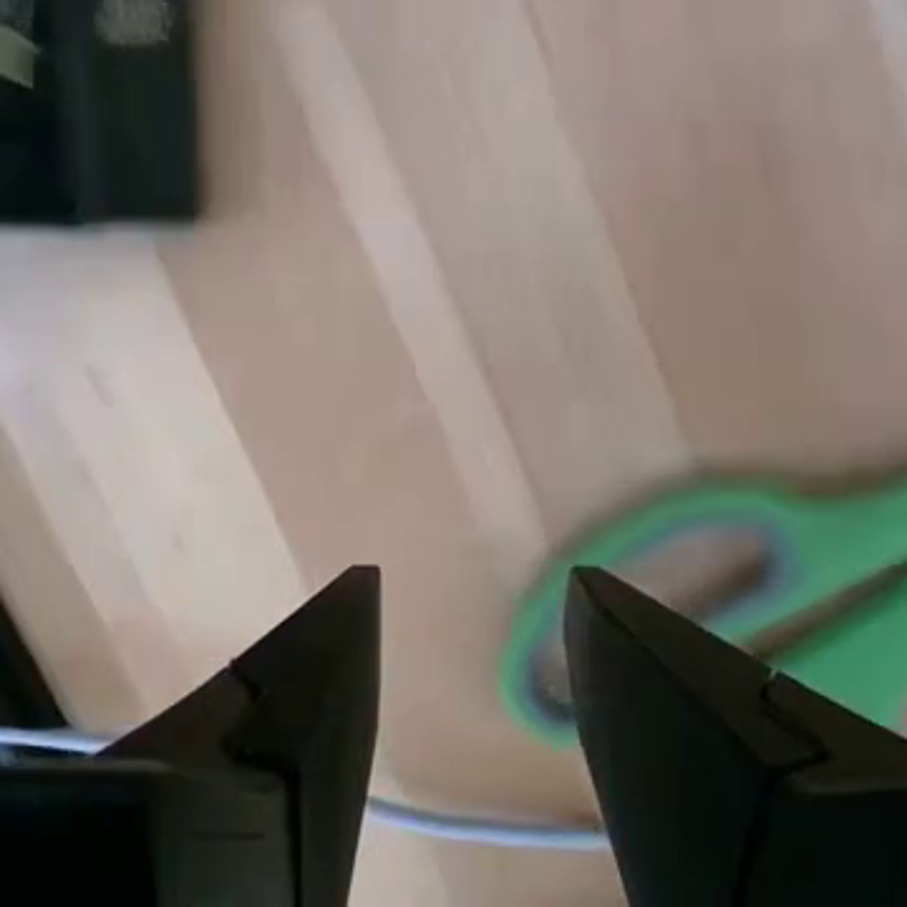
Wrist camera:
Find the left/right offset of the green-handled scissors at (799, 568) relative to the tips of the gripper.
Roughly 6.2 cm right for the green-handled scissors at (799, 568).
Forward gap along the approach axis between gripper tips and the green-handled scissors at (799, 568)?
Estimated 3.5 cm.
